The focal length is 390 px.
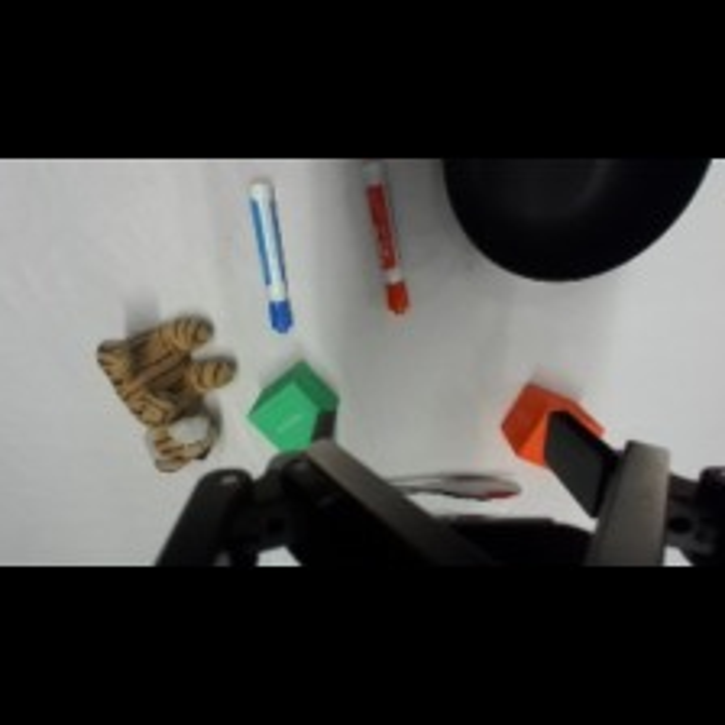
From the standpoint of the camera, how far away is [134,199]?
323mm

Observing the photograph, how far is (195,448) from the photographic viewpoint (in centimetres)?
34.8

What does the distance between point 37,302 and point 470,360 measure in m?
0.400

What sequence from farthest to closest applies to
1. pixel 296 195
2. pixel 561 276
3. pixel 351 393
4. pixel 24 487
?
1. pixel 24 487
2. pixel 351 393
3. pixel 296 195
4. pixel 561 276

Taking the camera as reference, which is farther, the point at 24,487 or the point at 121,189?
the point at 24,487

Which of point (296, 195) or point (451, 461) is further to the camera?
point (451, 461)

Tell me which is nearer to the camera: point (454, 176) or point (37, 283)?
point (454, 176)

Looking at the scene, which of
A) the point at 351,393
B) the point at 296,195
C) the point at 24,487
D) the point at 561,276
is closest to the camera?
the point at 561,276

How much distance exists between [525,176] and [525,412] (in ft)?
0.655

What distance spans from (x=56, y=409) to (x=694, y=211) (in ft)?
1.989

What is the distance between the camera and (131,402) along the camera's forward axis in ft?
1.068

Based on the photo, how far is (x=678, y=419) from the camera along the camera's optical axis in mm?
385

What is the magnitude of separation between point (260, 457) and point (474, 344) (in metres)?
0.245

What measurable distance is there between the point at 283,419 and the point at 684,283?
366 millimetres

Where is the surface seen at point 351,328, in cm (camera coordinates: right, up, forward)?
(-1.2, 3.6, 35.8)

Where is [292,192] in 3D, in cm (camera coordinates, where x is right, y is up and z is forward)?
(-5.8, 14.3, 31.9)

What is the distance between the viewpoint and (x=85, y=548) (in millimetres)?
458

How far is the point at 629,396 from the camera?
378mm

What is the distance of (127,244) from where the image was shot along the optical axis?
1.101 ft

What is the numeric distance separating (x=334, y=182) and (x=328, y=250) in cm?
5.3

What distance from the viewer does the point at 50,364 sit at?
1.232ft

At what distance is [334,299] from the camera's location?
1.146 feet

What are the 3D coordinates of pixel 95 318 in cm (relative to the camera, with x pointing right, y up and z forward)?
(-24.6, 4.5, 35.9)
